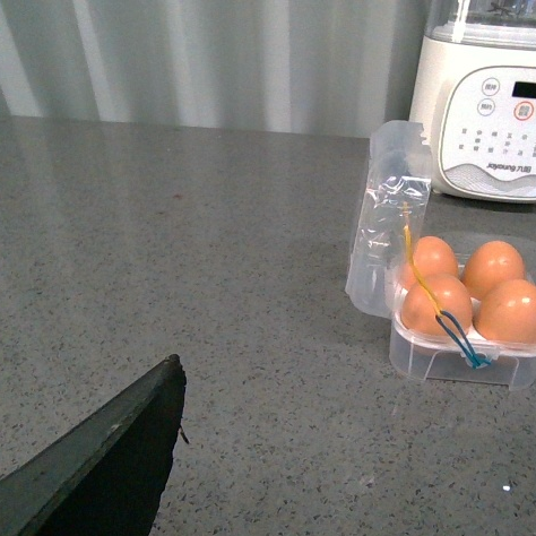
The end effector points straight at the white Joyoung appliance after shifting 0.18 meters to the right and 0.02 meters up.
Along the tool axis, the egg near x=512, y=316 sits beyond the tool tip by 0.14 meters.
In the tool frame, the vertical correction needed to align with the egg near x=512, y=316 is 0.08 meters down.
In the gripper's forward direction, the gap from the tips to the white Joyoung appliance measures 0.41 meters.
